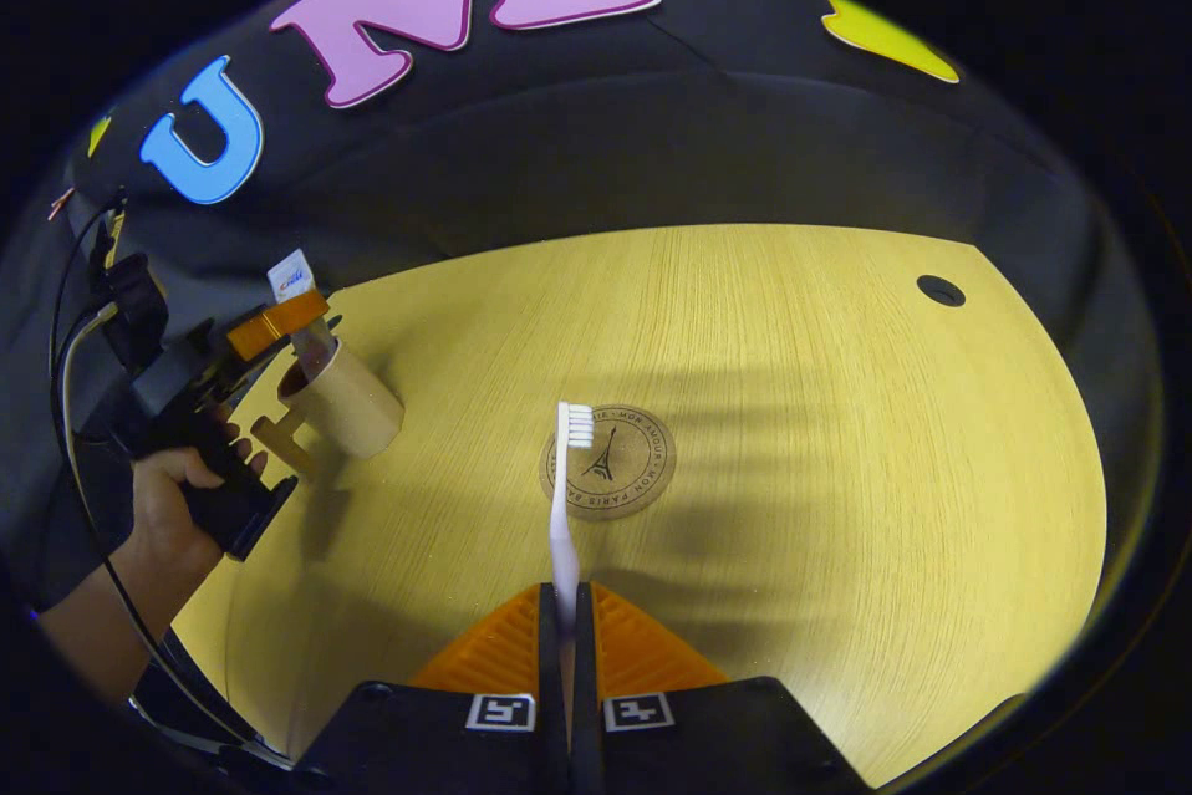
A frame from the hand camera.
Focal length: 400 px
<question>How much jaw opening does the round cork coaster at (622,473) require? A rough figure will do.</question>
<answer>~3in</answer>
